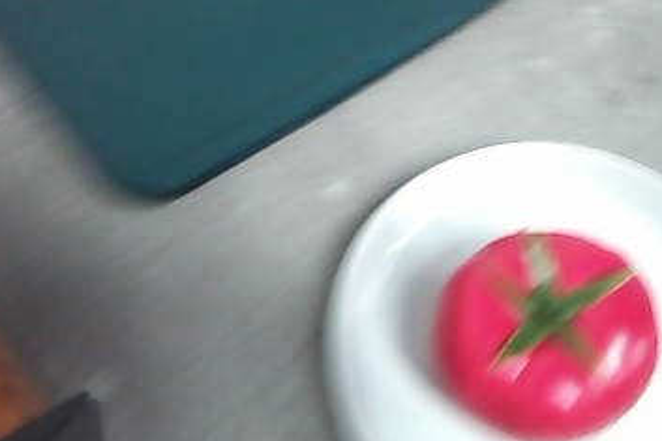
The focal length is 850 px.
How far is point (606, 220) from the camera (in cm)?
37.7
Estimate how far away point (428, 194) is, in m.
0.358
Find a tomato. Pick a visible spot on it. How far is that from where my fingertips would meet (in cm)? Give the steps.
Where the fingertips would meet: at (403, 412), depth ≈ 12.3 cm
Tomato: at (546, 329), depth ≈ 28.9 cm
Ahead = object depth − fingertip depth = 28.9 − 12.3 = 16.6 cm
Right of the fingertips ≈ 5.0 cm
Down from the fingertips ≈ 1.2 cm
Total distance = √(ahead² + right² + down²) = √(16.6² + 5.0² + 1.2²) = 17.4 cm
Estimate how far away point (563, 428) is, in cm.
29.4
